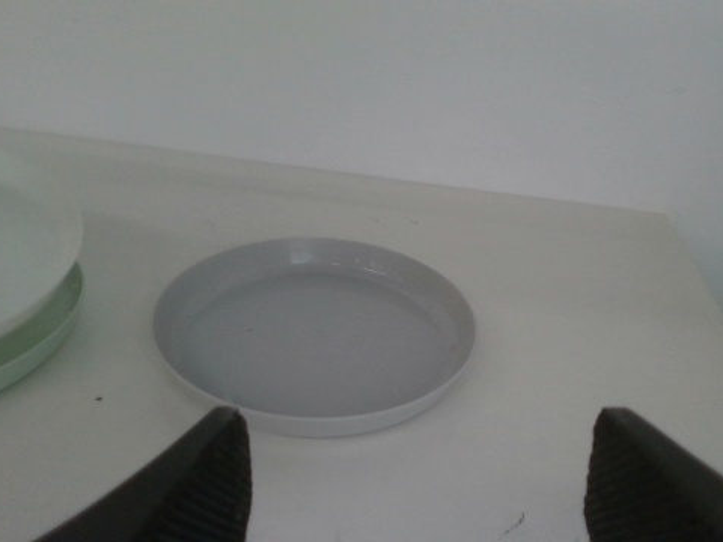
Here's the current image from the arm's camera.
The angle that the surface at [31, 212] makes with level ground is 44°.
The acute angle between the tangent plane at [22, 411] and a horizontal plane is 0°.
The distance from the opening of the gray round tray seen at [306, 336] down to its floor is 16 millimetres.
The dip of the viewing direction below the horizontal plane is 30°.
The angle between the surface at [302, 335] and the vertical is 88°.
